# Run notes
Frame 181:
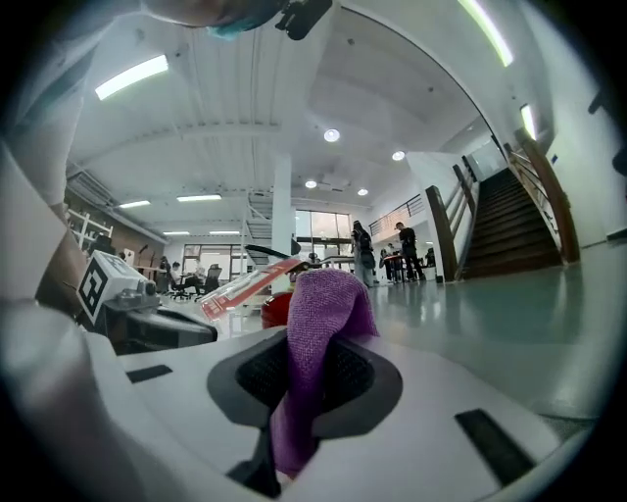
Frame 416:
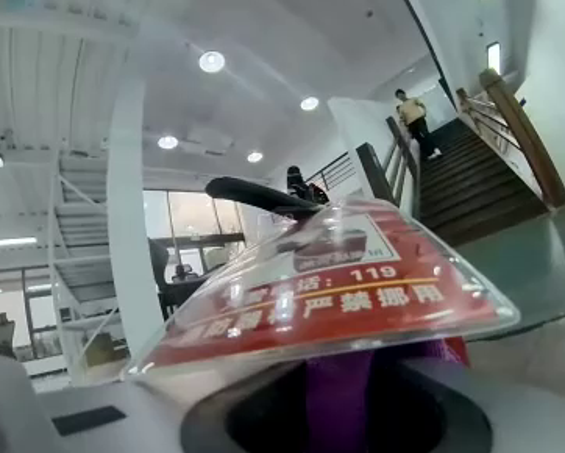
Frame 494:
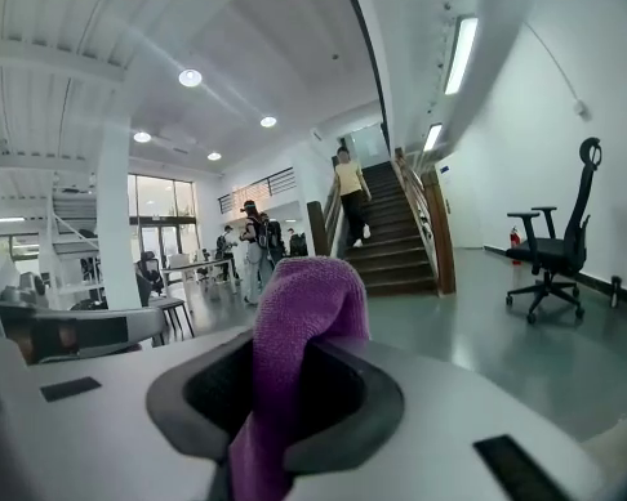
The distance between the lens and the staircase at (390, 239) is 9 ft.
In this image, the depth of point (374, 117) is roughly 21 ft.
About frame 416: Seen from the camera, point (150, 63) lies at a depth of 14 ft.
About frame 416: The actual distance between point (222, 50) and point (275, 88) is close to 6 ft.
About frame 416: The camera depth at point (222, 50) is 15 ft.
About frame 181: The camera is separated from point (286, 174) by 7 ft.
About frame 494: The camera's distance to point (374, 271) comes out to 8 ft.
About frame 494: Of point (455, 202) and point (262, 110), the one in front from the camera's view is point (455, 202).
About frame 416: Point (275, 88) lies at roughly 19 ft from the camera.
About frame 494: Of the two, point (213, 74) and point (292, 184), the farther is point (292, 184).
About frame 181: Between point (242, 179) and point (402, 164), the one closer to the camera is point (242, 179).
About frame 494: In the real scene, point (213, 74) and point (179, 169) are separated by 15 ft, point to point.
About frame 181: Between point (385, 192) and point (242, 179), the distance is 24 ft.
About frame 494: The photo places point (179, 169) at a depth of 21 ft.
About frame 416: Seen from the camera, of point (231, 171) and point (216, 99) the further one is point (231, 171).
